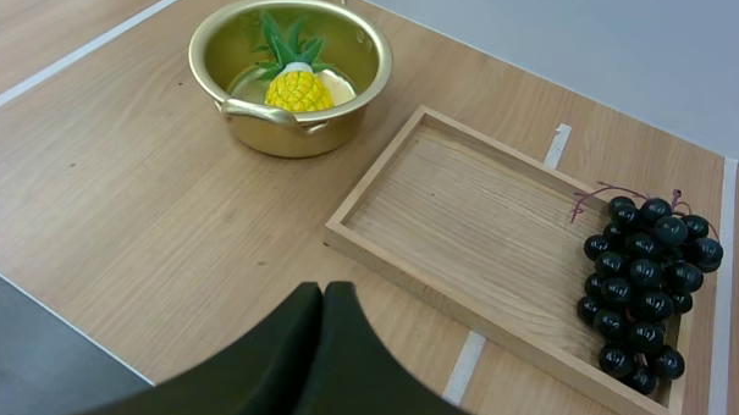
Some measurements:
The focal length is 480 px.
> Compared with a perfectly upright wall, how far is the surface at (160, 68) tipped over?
90 degrees
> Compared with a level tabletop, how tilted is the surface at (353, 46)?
82 degrees
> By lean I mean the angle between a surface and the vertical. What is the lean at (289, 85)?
70 degrees
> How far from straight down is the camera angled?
34 degrees
